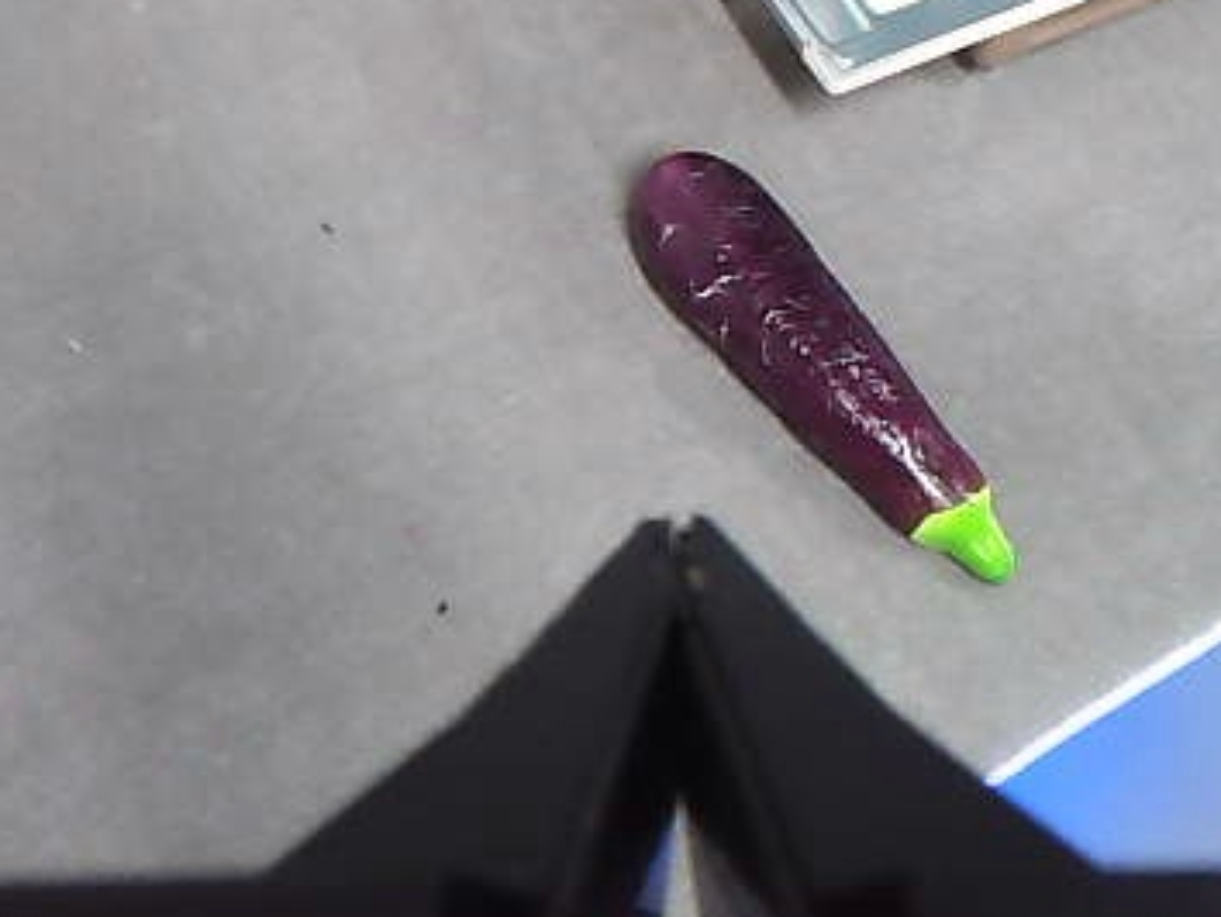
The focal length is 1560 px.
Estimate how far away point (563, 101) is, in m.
0.549
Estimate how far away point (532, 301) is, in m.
0.508
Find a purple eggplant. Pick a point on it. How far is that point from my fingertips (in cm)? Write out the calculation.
Where the fingertips would meet: at (686, 630), depth ≈ 12.3 cm
Purple eggplant: at (729, 260), depth ≈ 48.6 cm
Forward = object depth − fingertip depth = 48.6 − 12.3 = 36.3 cm
Right of the fingertips ≈ 1.6 cm
Down from the fingertips ≈ -2.8 cm
Distance = √(forward² + right² + down²) = √(36.3² + 1.6² + (-2.8)²) = 36.4 cm
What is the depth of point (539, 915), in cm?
7.3
